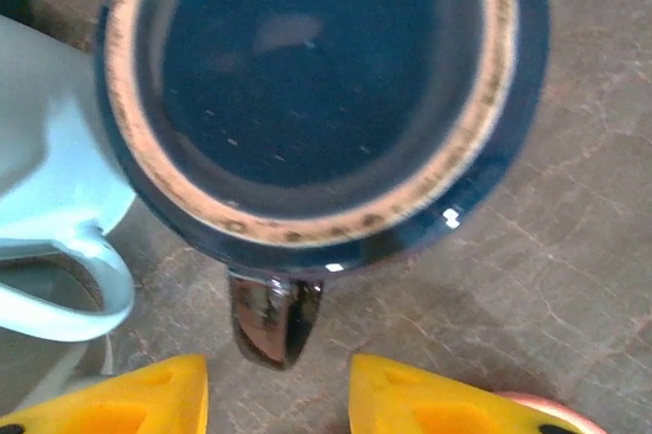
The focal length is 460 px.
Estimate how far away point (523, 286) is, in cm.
14.7
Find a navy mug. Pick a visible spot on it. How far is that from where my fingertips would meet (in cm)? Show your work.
Where the fingertips would meet: at (279, 376), depth ≈ 9.3 cm
Navy mug: at (320, 76), depth ≈ 8.0 cm
Forward = object depth - fingertip depth = 8.0 - 9.3 = -1.3 cm
Right of the fingertips ≈ 0.7 cm
Down from the fingertips ≈ -5.7 cm
Straight-line distance = √(forward² + right² + down²) = √((-1.3)² + 0.7² + (-5.7)²) = 5.9 cm
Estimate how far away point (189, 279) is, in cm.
17.5
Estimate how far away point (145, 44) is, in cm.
8.6
